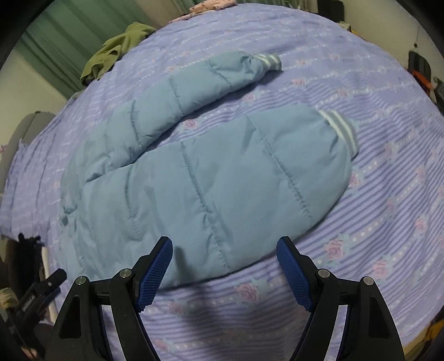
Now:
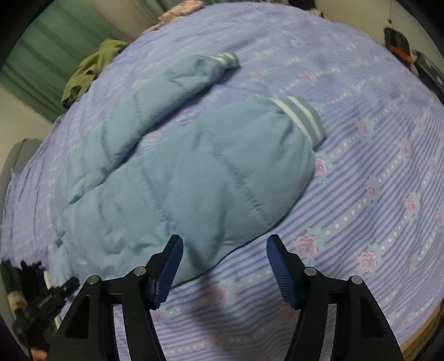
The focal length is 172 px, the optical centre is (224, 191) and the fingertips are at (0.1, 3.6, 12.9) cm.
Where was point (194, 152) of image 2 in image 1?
[243, 147]
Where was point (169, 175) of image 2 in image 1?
[214, 165]
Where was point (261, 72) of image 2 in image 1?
[302, 80]
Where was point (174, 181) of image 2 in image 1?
[220, 172]
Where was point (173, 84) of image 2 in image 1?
[215, 75]
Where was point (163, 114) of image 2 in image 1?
[204, 103]
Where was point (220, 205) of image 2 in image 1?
[269, 203]
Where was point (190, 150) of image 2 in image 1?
[239, 144]
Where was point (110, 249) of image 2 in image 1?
[131, 234]
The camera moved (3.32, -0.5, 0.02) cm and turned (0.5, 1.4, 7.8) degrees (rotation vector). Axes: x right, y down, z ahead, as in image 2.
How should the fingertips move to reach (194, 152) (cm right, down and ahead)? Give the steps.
Match in image 1: (243, 147)
Lens distortion: small
Corrected for the turn = (243, 147) rotated by (-0.5, -1.4, -7.8) degrees = (233, 147)
Parallax in x = 233 - 194 = 39 px
Pixels from centre = 233 - 224 = 9 px
Depth = (focal length * move right - pixels from centre * move ahead) / parallax = (172 * 3.32 - 9 * 0.02) / 39 = (571.04 - 0.18) / 39 = 570.86 / 39 = 14.6 cm
Right of the camera ≈ -2.7 cm
Down from the camera ≈ -3.4 cm
From the fingertips = (right, down, depth) - fingertips = (-2.7, -3.4, 14.6) - (0.1, 3.6, 12.9) = (-2.8, -7.0, 1.7) cm
Between the fingers? no
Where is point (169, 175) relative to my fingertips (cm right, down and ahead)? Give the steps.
Match in image 1: (214, 165)
Lens distortion: too large to triangulate
Depth by eye ≈ 13.9 cm
Right of the camera ≈ -4.6 cm
Down from the camera ≈ -1.3 cm
From the fingertips = (right, down, depth) - fingertips = (-4.6, -1.3, 13.9) - (0.1, 3.6, 12.9) = (-4.7, -4.9, 1.0) cm
Between the fingers? no
